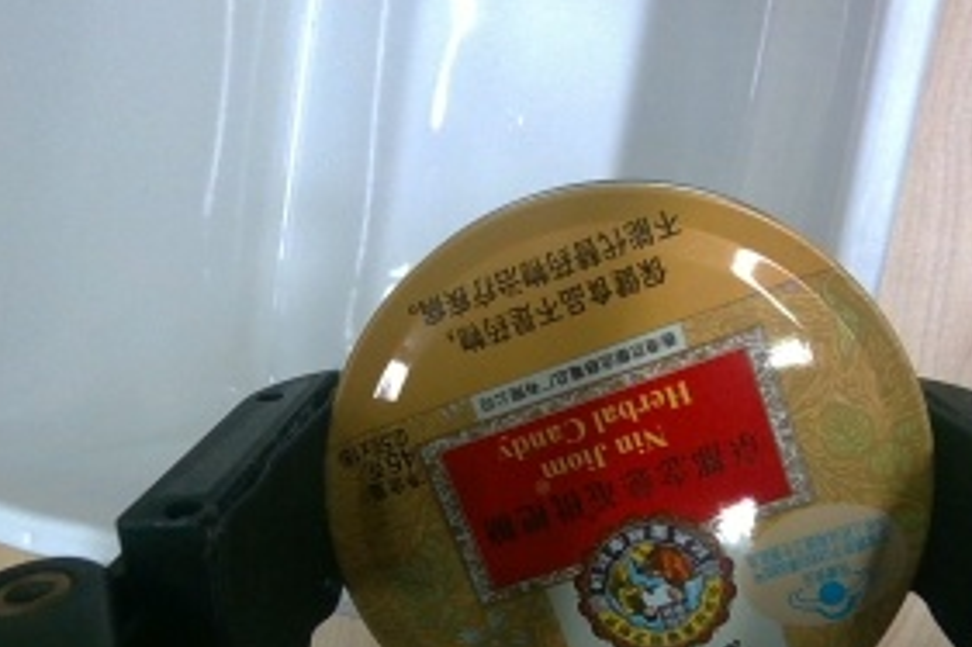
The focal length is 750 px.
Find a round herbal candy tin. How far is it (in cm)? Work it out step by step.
Pixel: (631, 486)
Endpoints: (330, 474), (928, 474)
Span in the image = 928 - 330 = 598 px
Real span ≈ 6.6 cm
Depth = focal length * real span / span in the image = 750 * 6.6 / 598 = 8.3 cm
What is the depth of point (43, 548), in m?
0.142
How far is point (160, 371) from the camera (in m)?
0.219
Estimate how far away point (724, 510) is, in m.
0.082
